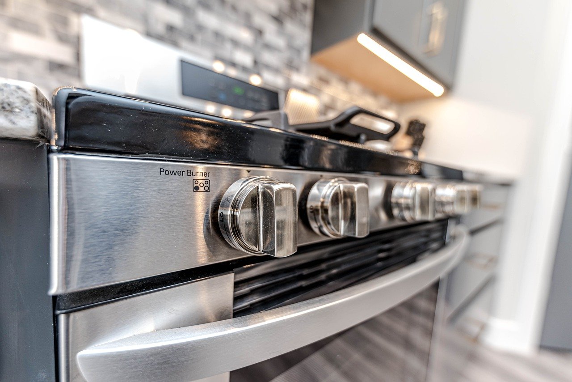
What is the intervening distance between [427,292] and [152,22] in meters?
0.94

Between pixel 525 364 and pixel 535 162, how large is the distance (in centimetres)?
93

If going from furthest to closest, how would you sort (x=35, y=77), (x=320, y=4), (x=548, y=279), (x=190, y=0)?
(x=548, y=279) > (x=320, y=4) > (x=190, y=0) > (x=35, y=77)

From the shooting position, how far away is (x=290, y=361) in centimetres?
28

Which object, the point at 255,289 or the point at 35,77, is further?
the point at 35,77

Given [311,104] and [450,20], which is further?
[450,20]

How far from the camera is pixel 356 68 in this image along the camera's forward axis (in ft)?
3.63

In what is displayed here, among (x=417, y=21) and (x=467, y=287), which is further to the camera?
(x=417, y=21)

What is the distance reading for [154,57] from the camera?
0.62m

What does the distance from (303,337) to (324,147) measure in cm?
20

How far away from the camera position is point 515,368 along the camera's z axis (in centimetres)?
108

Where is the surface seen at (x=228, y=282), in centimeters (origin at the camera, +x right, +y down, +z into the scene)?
(-5, 8, 21)

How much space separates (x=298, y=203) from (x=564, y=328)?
1762mm

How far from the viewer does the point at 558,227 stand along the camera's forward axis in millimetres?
1129

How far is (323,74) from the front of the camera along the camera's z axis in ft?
3.55

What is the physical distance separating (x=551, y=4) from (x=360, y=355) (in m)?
1.72

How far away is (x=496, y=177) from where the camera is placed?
1000 millimetres

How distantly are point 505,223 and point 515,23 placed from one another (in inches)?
38.7

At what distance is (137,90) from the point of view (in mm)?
597

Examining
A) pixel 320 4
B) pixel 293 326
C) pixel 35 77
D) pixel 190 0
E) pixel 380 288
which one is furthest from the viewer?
pixel 320 4

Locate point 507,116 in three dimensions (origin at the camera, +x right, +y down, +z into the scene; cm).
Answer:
(109, -37, 118)

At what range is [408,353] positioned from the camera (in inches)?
19.2

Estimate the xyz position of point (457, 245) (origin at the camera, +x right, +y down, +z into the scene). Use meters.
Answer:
(0.39, 0.12, 0.54)
